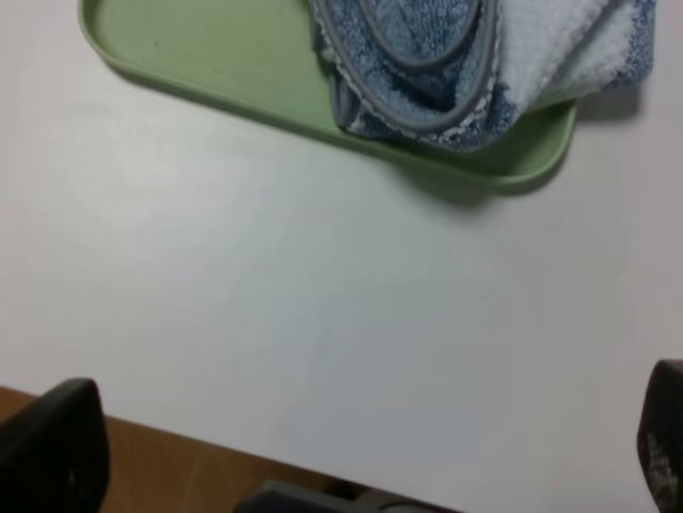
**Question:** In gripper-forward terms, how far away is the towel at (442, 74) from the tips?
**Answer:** 191 mm

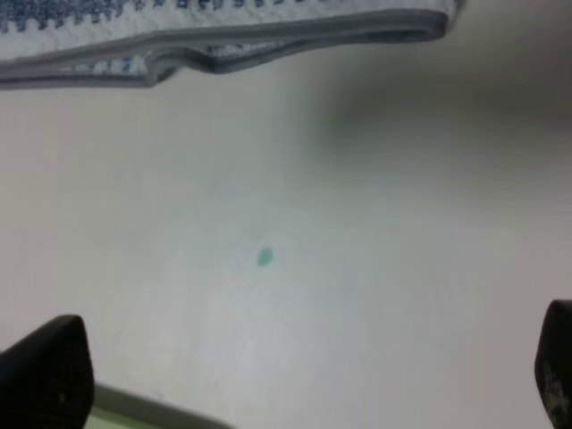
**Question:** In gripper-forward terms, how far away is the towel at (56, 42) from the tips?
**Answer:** 113 mm

